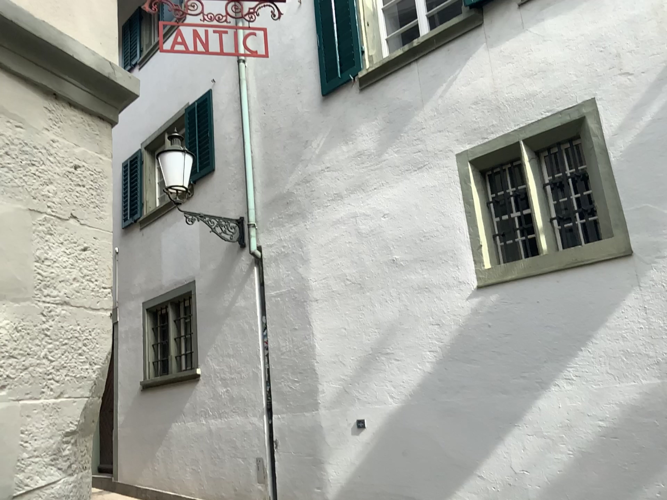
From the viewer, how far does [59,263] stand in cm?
182

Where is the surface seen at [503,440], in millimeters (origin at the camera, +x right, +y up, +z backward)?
(1455, -1580, -4629)

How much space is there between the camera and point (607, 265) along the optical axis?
14.0 feet

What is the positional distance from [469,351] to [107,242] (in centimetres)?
372

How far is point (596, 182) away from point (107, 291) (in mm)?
3860

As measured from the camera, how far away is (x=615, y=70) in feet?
14.4

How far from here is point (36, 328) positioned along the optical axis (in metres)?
1.71

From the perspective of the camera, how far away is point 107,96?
2.11 metres

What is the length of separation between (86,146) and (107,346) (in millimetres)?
729

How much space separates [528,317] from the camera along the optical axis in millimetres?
4629

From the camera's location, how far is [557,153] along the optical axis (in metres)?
4.66

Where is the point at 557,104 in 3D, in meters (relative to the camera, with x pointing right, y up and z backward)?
(1.94, 1.23, -4.70)

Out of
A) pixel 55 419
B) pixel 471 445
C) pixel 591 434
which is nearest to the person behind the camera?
pixel 55 419

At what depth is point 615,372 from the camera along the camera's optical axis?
13.5ft

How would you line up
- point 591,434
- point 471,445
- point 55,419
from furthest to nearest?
point 471,445, point 591,434, point 55,419

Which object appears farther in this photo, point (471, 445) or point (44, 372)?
point (471, 445)

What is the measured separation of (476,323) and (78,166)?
12.6ft

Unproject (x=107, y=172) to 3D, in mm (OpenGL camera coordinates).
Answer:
(-831, 295, -2092)

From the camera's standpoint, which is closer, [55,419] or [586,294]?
[55,419]

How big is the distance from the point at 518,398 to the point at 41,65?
13.6 ft

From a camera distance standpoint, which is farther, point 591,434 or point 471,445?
point 471,445

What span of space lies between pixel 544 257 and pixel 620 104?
1324 millimetres

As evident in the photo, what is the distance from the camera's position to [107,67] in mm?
2068
